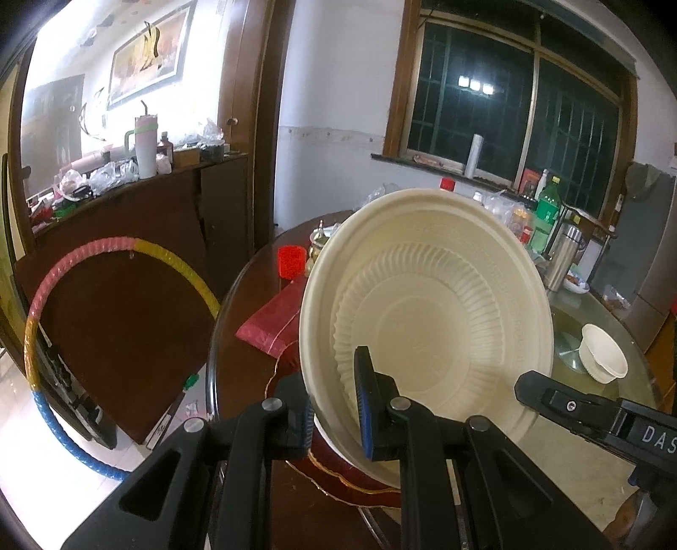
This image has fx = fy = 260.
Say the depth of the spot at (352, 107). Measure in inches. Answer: Roughly 55.1 inches from the viewpoint.
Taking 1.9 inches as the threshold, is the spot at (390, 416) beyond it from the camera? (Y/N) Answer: Y
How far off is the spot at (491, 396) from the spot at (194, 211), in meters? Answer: They're about 1.221 meters apart.
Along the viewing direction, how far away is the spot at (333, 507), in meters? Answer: That's 0.176 meters.
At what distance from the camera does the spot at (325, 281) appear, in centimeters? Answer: About 9.8 centimeters from the camera.
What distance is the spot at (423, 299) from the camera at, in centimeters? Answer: Around 14.3 centimeters.
